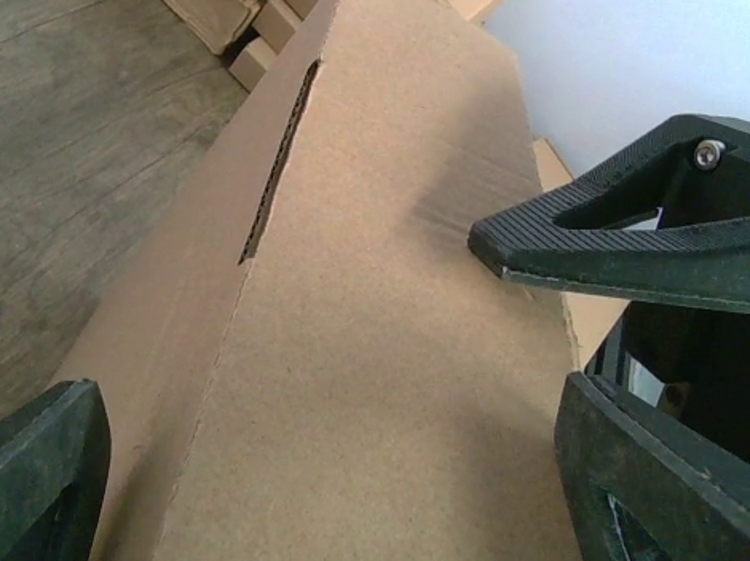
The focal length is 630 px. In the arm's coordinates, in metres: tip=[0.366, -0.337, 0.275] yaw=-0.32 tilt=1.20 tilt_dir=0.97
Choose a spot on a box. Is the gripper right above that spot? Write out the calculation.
Box: pixel (355, 281)
Spot straight below the gripper: (332, 416)
Error right in the picture ≈ 0.003 m
Error up in the picture ≈ 0.023 m
Picture right, in the arm's axes = (cos(yaw), sin(yaw)) = (cos(-0.32), sin(-0.32)) = (0.949, -0.315)
Picture up, in the arm's axes = (-sin(yaw), cos(yaw)) = (0.315, 0.949)
Move = error right × picture right + error up × picture up = 0.003 × (0.949, -0.315) + 0.023 × (0.315, 0.949) = (0.010, 0.021) m
Target = tip + move = (0.366, -0.337) + (0.010, 0.021) = (0.376, -0.316) m
Length of the move = √(0.010² + 0.021²) = 0.023 m
Lined up (within 0.02 m)? 0.023 ≥ 0.02, so no
